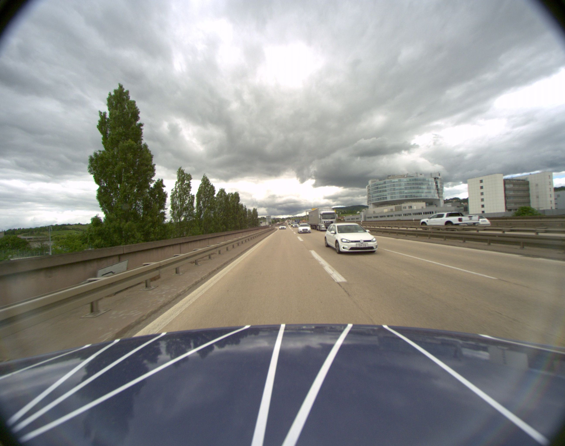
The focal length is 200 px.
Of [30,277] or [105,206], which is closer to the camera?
[30,277]

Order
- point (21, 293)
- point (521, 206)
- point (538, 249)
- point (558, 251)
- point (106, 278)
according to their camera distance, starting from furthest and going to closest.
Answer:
1. point (521, 206)
2. point (538, 249)
3. point (558, 251)
4. point (106, 278)
5. point (21, 293)

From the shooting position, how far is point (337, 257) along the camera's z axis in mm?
9045

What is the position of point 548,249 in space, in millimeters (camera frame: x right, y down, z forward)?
(10687, 998, 8015)

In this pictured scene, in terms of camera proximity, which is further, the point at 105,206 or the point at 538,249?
the point at 105,206

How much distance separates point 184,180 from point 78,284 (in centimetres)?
3009

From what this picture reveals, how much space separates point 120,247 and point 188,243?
1439 centimetres

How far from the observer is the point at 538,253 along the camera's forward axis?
7720mm

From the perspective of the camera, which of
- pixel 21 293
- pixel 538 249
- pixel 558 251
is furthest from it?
pixel 538 249

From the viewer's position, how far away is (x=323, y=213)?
3345 centimetres

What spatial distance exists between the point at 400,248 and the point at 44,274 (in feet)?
43.2

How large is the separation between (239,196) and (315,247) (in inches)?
2382

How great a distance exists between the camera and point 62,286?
3844 millimetres

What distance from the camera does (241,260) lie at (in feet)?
30.8

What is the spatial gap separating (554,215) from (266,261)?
28.1 m

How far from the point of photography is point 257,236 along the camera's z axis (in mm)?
23305

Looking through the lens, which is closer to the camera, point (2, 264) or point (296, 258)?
point (296, 258)

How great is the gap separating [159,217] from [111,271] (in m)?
18.1

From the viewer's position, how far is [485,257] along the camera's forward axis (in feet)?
25.7

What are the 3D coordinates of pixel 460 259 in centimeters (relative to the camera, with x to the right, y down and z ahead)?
(686, 131, 767)

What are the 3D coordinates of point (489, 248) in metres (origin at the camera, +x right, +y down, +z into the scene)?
(9.69, 1.11, 9.35)

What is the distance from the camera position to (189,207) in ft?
101

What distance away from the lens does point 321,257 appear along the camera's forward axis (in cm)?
901
